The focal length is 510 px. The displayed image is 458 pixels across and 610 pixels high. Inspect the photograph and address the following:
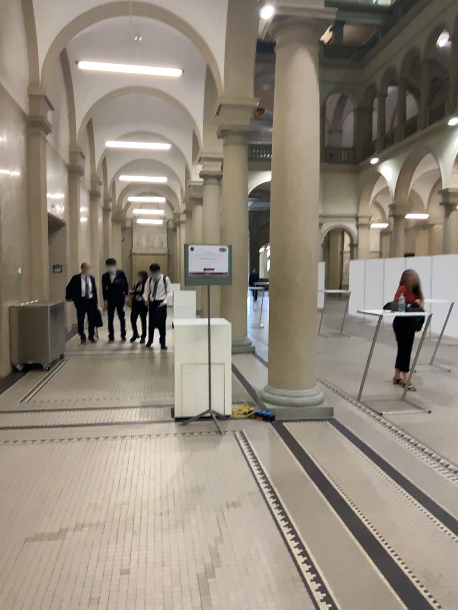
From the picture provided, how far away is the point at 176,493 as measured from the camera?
138 inches

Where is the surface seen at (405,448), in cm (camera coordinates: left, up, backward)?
(-157, -132, -448)

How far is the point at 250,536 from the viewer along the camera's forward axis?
9.69ft

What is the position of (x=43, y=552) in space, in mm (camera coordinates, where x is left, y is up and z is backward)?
(1009, -1388, -2764)

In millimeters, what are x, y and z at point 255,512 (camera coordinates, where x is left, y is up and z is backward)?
(-174, -1373, -3252)

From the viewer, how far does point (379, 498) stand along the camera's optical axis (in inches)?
135

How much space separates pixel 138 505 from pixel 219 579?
101cm

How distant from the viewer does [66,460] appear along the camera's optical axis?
13.4 feet

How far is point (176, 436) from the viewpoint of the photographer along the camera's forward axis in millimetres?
4832

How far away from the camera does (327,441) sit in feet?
15.2

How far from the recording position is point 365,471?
154 inches

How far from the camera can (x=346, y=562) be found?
270 centimetres

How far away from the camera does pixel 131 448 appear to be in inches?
175

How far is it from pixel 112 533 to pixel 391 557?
5.19 ft
